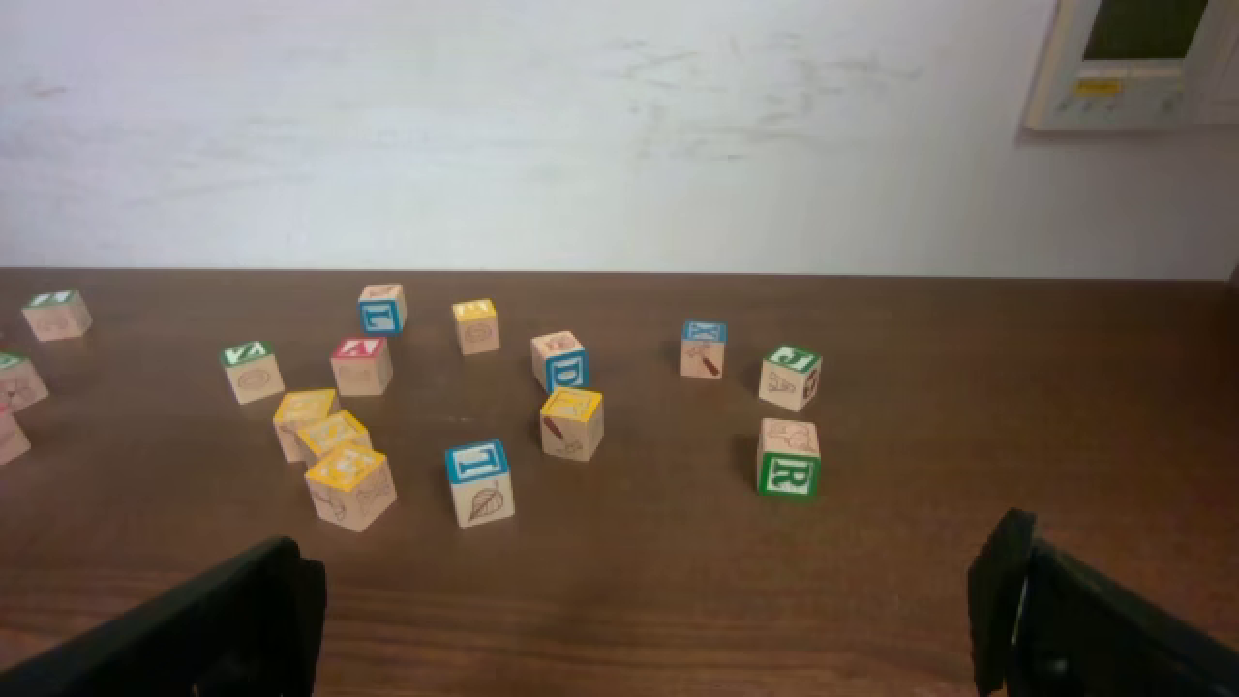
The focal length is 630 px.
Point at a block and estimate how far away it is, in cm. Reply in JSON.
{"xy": [351, 483], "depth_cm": 31.8}
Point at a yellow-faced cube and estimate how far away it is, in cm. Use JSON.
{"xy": [475, 312], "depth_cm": 48.4}
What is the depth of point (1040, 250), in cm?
60.7
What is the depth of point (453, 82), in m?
0.547
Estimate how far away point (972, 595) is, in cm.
9.4
